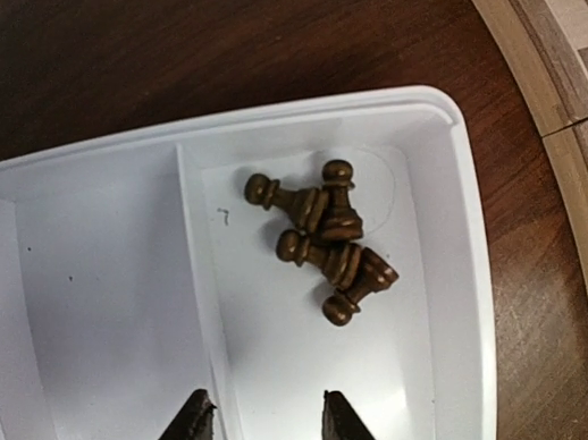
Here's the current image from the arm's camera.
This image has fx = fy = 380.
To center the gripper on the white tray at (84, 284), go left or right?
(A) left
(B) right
(A)
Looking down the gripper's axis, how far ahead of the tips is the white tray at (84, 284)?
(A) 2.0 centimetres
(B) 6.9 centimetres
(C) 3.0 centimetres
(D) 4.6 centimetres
(D)
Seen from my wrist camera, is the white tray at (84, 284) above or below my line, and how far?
0.7 centimetres up
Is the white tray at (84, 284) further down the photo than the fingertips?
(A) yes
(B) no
(B)
